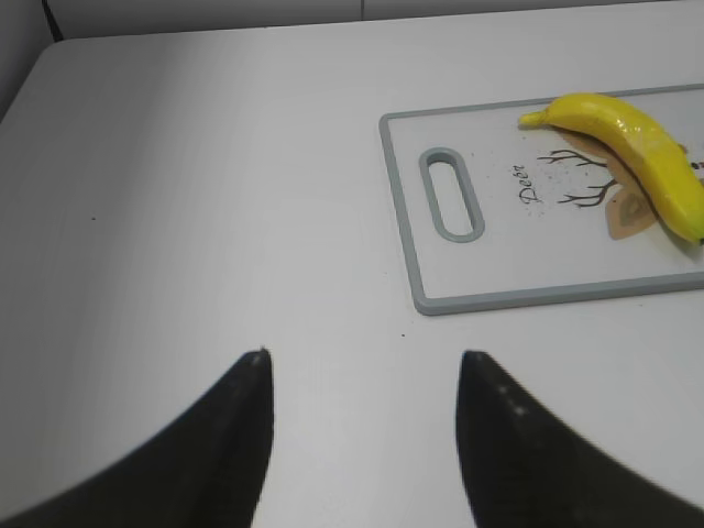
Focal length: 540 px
Query: Of the spot at (366, 452) and the spot at (241, 323), which has the smaller depth?
Result: the spot at (366, 452)
Query: What is the depth value of the spot at (653, 46)?
Result: 58.7cm
Query: Range to the spot at (631, 389)?
Result: 34.5cm
